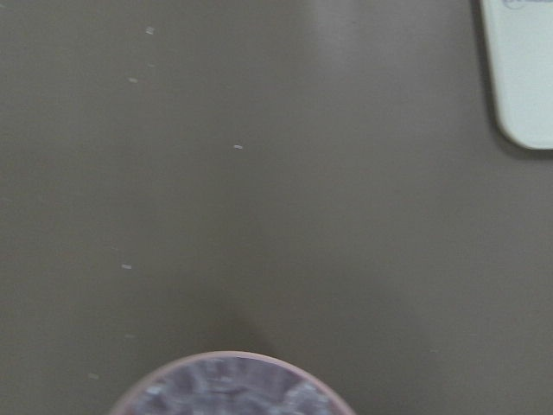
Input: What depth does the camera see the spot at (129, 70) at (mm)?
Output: 402 millimetres
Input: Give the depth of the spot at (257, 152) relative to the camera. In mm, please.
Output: 396 millimetres
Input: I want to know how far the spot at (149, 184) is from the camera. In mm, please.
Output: 387 millimetres
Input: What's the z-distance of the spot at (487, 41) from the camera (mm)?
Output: 420 millimetres
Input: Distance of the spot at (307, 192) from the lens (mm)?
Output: 392 millimetres
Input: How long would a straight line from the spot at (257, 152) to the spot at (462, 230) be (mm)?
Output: 214 millimetres
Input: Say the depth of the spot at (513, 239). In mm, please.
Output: 392 millimetres
